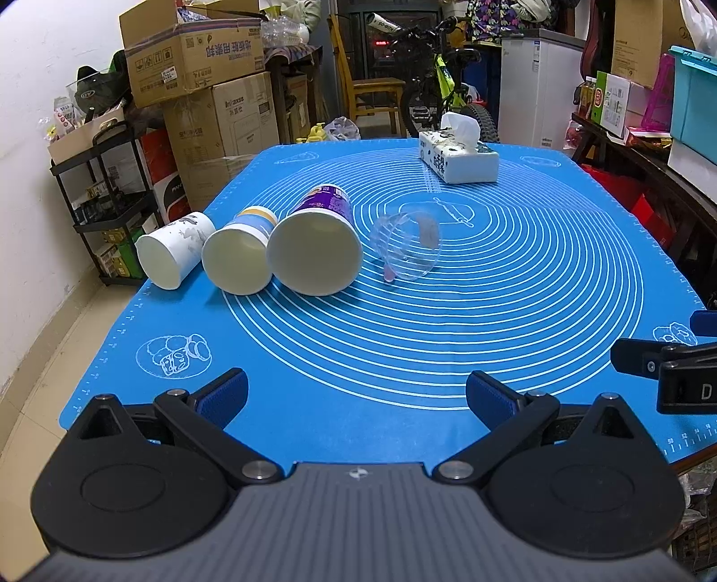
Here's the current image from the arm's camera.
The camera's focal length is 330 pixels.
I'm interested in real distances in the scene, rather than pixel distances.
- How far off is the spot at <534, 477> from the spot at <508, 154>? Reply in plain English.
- Measured point to point, the spot at <508, 154> and the spot at <534, 477> are 67.9 centimetres apart.
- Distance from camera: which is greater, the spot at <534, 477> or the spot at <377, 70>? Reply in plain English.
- Between the spot at <534, 477> and the spot at <377, 70>, the more distant from the lens is the spot at <377, 70>.
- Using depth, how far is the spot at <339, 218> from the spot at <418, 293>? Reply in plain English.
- Measured in 3D, the distance from the spot at <339, 218> to the spot at <418, 293> is 9.8 centimetres.
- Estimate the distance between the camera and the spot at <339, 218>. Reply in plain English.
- The camera sees the spot at <339, 218> at a depth of 26.4 centimetres.
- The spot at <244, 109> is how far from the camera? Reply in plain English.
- The spot at <244, 109> lies at roughly 100.0 centimetres from the camera.
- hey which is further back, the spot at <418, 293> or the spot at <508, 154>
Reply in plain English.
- In terms of distance to the camera, between the spot at <418, 293> and the spot at <508, 154> the larger belongs to the spot at <508, 154>.
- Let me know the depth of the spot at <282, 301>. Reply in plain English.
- From the viewpoint of this photo, the spot at <282, 301> is 30.2 centimetres away.
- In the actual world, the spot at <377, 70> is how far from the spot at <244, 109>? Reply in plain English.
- The Euclidean distance from the spot at <377, 70> to the spot at <244, 109> measures 226.4 centimetres.
